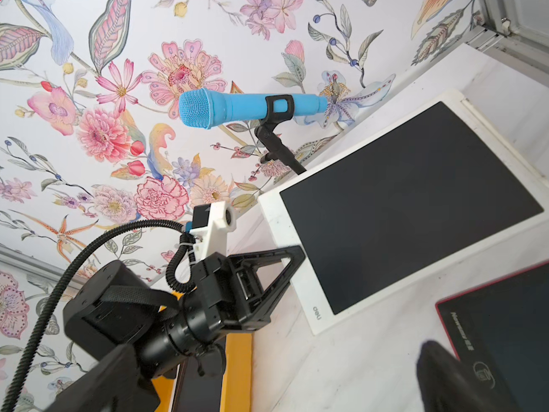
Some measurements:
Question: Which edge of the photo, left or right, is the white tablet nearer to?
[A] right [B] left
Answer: [A]

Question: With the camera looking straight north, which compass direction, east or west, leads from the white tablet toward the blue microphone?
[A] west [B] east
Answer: [A]

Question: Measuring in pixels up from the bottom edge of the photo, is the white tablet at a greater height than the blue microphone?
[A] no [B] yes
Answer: [A]

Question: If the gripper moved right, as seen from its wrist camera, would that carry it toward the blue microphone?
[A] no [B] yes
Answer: [A]

